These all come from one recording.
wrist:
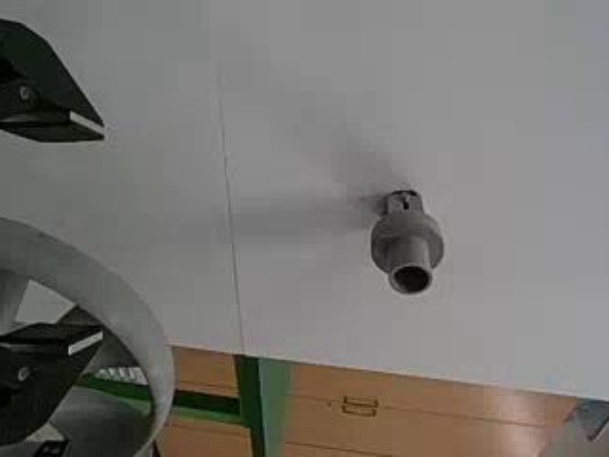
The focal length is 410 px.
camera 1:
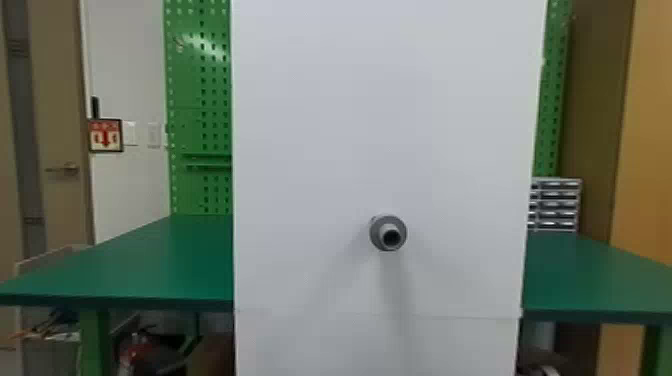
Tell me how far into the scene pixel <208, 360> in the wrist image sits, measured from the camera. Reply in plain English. Its depth is about 127.2 cm.
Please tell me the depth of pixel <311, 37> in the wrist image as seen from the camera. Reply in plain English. 36.5 cm from the camera.
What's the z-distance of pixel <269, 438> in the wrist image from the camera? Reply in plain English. It's about 83.0 cm away.
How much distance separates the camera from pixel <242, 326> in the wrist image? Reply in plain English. Approximately 61.2 cm.
